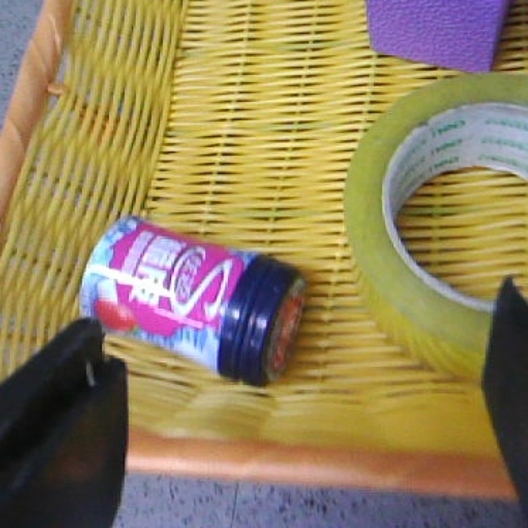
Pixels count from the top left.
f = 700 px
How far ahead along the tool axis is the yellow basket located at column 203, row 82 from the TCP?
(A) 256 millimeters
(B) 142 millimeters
A
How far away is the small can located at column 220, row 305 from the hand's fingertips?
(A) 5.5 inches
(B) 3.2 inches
A
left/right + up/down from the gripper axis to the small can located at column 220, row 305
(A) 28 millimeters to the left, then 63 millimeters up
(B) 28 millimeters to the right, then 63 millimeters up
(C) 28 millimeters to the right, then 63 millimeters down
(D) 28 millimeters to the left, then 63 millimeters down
D
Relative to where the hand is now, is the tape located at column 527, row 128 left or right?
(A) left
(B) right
B
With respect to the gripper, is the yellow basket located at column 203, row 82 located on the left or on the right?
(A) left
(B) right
A
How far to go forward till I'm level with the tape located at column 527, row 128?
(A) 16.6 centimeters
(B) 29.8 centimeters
A
